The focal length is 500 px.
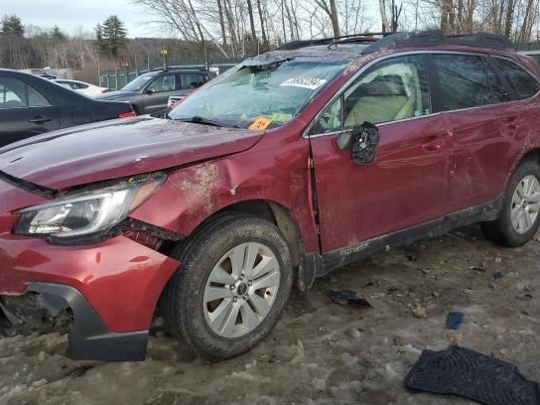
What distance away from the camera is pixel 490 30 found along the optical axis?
16.6 meters

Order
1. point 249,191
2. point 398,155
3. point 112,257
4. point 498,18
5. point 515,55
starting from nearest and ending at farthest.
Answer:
1. point 112,257
2. point 249,191
3. point 398,155
4. point 515,55
5. point 498,18

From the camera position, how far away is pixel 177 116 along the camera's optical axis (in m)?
3.61

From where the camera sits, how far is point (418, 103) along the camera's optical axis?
3505 millimetres

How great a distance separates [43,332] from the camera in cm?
240

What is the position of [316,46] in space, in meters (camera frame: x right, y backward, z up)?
(0.36, -3.93, 1.22)

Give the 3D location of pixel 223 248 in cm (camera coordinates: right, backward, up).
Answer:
(-23, -251, -23)

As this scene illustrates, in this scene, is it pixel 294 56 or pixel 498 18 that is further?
pixel 498 18

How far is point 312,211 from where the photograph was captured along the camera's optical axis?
2.92 m

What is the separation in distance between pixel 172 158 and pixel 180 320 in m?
0.79

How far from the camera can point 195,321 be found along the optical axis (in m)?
2.47

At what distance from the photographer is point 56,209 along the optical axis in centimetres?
223

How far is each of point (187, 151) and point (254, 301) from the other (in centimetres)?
89

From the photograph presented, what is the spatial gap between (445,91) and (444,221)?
95 cm

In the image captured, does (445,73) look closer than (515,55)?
Yes

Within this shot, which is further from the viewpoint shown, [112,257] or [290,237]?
[290,237]

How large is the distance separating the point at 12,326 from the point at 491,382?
2.38m

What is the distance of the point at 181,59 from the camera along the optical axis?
28.2 meters

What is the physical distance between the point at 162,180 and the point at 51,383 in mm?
1210

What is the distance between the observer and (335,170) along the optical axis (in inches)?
116

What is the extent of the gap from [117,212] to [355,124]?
1593mm

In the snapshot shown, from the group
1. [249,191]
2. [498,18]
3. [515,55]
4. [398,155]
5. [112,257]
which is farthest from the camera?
[498,18]

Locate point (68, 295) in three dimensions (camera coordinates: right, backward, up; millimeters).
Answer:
(-867, -2157, -400)
